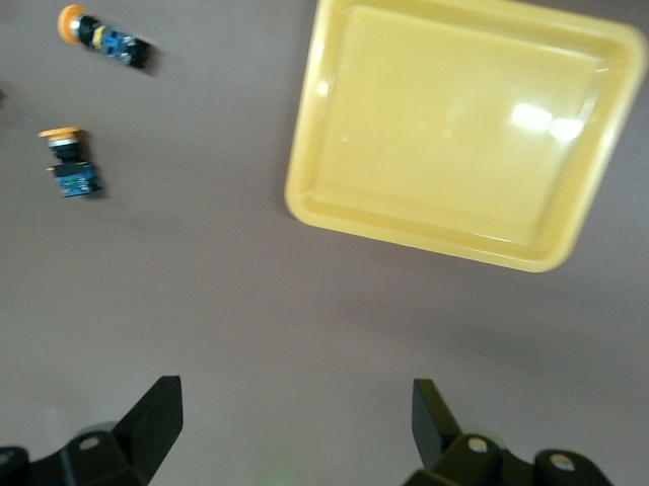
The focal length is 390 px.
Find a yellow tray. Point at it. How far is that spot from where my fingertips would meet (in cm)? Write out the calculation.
Where the fingertips would meet: at (301, 387), depth: about 16.4 cm
Yellow tray: at (460, 122), depth: about 44.1 cm
Ahead = object depth - fingertip depth = 44.1 - 16.4 = 27.7 cm
Right of the fingertips: about 16.2 cm
Down from the fingertips: about -19.8 cm
Straight-line distance = sqrt(ahead^2 + right^2 + down^2) = sqrt(27.7^2 + 16.2^2 + (-19.8)^2) = 37.7 cm
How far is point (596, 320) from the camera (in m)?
0.499
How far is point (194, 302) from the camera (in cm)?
52.6
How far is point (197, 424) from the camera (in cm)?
58.3
